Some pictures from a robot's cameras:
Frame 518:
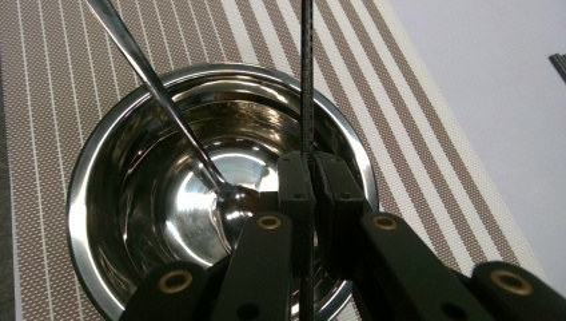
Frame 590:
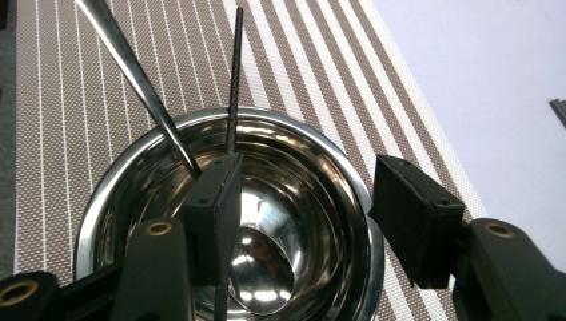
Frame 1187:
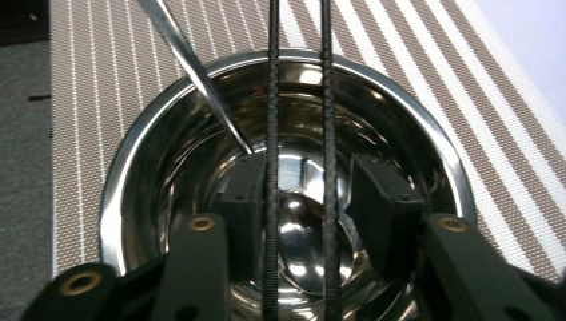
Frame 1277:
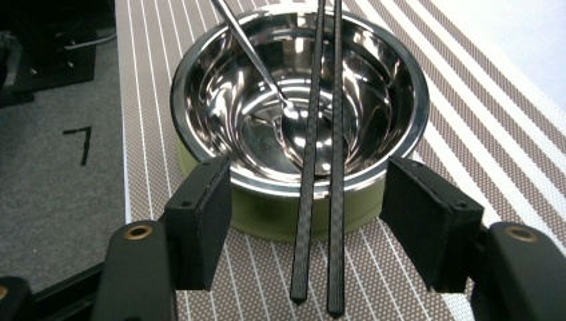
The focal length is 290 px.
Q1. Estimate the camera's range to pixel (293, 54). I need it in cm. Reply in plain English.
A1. The distance from the camera to pixel (293, 54) comes out to 20.1cm.

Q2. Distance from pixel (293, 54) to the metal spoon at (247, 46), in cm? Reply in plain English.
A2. The distance from the metal spoon at (247, 46) to pixel (293, 54) is 3.6cm.

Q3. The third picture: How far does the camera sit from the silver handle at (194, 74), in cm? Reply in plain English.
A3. The depth of the silver handle at (194, 74) is 12.0cm.

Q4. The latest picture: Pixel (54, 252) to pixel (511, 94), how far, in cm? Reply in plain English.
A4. The straight-line distance between pixel (54, 252) and pixel (511, 94) is 107.9cm.

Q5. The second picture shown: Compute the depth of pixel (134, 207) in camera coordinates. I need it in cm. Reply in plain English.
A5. Pixel (134, 207) appears at a camera distance of 14.2cm.

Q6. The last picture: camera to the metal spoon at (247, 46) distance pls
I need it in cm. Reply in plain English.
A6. The depth of the metal spoon at (247, 46) is 17.9cm.

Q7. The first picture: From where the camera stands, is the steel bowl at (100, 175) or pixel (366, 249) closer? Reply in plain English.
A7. Of the steel bowl at (100, 175) and pixel (366, 249), the camera is closer to pixel (366, 249).

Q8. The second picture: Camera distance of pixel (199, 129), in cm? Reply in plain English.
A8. Looking through the camera, pixel (199, 129) is about 15.1cm away.

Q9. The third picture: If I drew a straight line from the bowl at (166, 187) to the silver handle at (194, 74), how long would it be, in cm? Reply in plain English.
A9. The estimated distance from the silver handle at (194, 74) to the bowl at (166, 187) is 5.0cm.

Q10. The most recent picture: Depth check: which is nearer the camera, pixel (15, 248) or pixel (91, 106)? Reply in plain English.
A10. In the comparison between pixel (15, 248) and pixel (91, 106), the closer to the camera is pixel (15, 248).

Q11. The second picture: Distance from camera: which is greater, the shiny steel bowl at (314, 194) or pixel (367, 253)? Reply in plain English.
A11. Measured from the camera, the farther of the shiny steel bowl at (314, 194) and pixel (367, 253) is the shiny steel bowl at (314, 194).

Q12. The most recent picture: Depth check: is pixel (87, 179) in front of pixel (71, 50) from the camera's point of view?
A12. Yes.

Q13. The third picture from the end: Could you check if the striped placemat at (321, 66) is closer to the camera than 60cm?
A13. Yes.

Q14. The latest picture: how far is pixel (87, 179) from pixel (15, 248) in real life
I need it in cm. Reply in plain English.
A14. The actual distance between pixel (15, 248) and pixel (87, 179) is close to 25.8cm.

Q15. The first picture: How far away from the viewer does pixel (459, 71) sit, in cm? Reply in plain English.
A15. The camera sees pixel (459, 71) at a depth of 25.2cm.

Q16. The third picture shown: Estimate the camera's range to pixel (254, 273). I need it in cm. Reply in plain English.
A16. The camera is separated from pixel (254, 273) by 7.6cm.

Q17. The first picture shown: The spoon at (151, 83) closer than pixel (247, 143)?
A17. Yes.

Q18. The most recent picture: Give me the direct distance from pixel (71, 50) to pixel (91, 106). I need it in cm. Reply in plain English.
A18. distance from pixel (71, 50) to pixel (91, 106) is roughly 34.4cm

